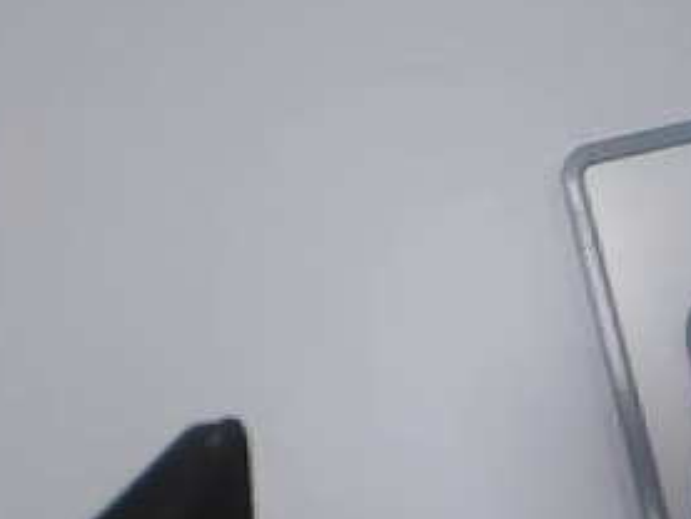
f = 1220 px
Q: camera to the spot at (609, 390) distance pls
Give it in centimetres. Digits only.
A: 41.4
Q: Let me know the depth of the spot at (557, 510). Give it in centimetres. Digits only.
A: 41.4
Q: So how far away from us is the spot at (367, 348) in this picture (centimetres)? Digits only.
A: 43.5
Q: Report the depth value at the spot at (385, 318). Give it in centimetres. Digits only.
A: 43.5
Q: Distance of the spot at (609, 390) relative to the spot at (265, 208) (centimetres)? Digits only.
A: 14.0
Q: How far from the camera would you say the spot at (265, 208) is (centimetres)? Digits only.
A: 45.0
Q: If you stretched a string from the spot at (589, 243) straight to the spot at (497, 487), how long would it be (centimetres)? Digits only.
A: 8.9
